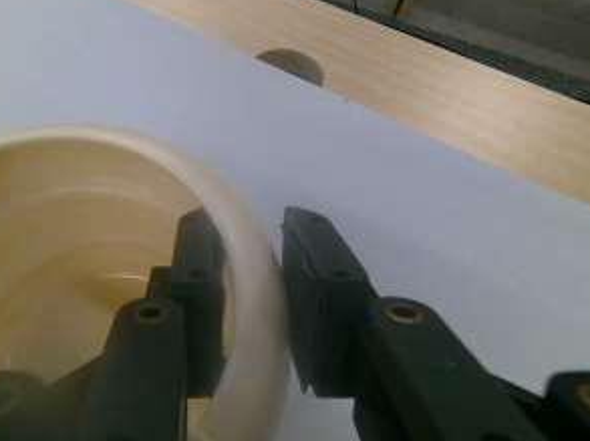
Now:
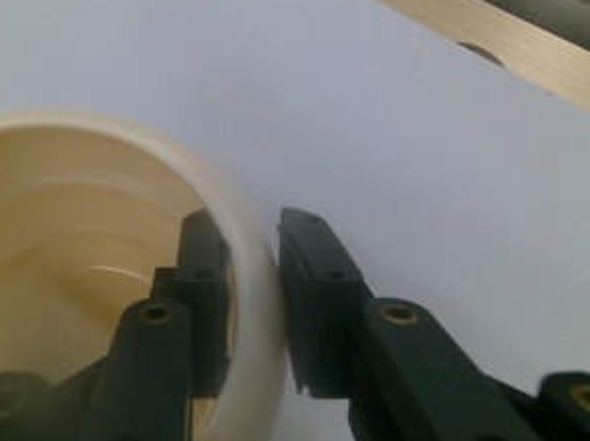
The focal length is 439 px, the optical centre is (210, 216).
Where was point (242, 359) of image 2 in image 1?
moved
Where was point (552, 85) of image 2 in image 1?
[374, 85]
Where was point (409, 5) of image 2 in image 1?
[225, 14]
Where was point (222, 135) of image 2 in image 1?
out of view
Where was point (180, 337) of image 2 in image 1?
on the gripper
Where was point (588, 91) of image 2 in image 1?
[414, 87]
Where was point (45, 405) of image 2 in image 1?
on the gripper
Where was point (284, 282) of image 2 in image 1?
on the gripper
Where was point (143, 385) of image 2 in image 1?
on the gripper
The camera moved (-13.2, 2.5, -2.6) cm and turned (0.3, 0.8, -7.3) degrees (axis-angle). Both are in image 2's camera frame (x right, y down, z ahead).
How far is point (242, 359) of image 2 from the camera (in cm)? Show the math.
Match in image 1: it moved, so can't triangulate
Estimated depth ≈ 8.0 cm
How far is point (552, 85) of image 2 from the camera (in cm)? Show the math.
Match in image 1: (374, 85)
Lens distortion: small
With the camera's turn undone = (374, 85) rotated by (-0.3, -0.8, 7.3) degrees = (382, 110)
Shift in x = 382 - 552 = -170 px
Pixels from centre = 382 - 210 = 172 px
Depth = (focal length × move right - pixels from centre × move ahead) / shift = (439 × (-13.2) - 172 × (-2.6)) / (-170) = (-5794.8 - (-447.2)) / (-170) = -5347.6 / (-170) = 31.5 cm
